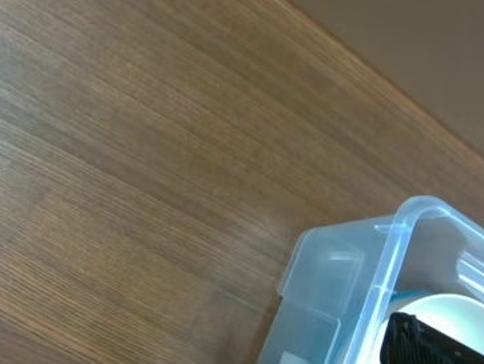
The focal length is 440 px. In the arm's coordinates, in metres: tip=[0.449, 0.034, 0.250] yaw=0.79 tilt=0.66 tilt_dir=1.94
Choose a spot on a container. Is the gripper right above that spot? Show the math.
Container: at (419, 250)
Where the gripper would land: (73, 266)
Offset right in the image ≈ 0.255 m
Offset up in the image ≈ 0.014 m
Image right, in the arm's axes = (cos(yaw), sin(yaw)) = (cos(0.79), sin(0.79)) = (0.704, 0.710)
Image up, in the arm's axes = (-sin(yaw), cos(yaw)) = (-0.710, 0.704)
Move = offset right × image right + offset up × image up = 0.255 × (0.704, 0.710) + 0.014 × (-0.710, 0.704) = (0.170, 0.191) m
Goal = tip + move = (0.449, 0.034) + (0.170, 0.191) = (0.619, 0.225) m
Length of the move = √(0.170² + 0.191²) = 0.256 m
Lined up (within 0.02 m)? 0.256 ≥ 0.02, so no
